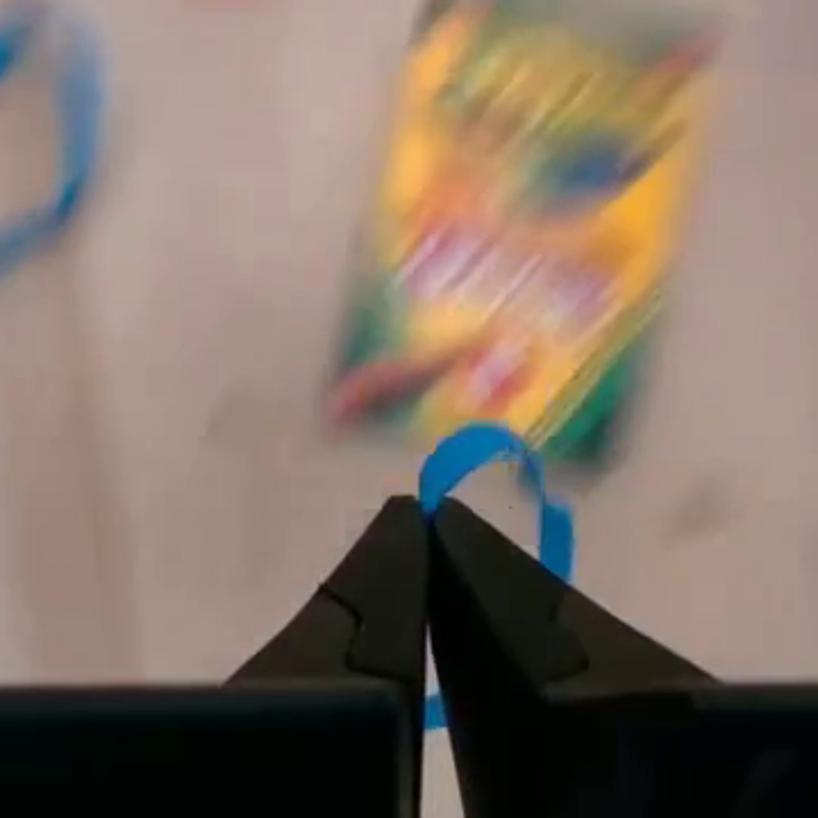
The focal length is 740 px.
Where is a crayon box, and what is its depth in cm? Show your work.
Pixel: (532, 228)
Opposite edges: (380, 187), (674, 248)
Size in the image = √((674 - 380)² + (248 - 187)²) = 300 px
Physical size ≈ 7.4 cm
Distance from the camera = focal length · physical size / size in the image = 740 · 7.4 / 300 = 18.3 cm
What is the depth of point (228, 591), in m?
0.179
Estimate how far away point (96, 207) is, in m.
0.175
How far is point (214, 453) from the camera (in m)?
0.178
